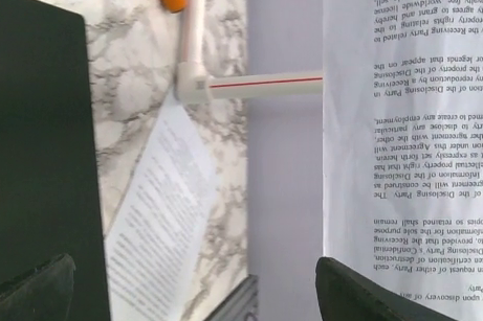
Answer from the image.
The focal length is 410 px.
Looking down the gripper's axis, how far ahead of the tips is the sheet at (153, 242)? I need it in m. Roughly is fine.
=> around 0.21 metres
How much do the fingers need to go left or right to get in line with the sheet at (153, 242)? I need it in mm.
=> left: 63 millimetres
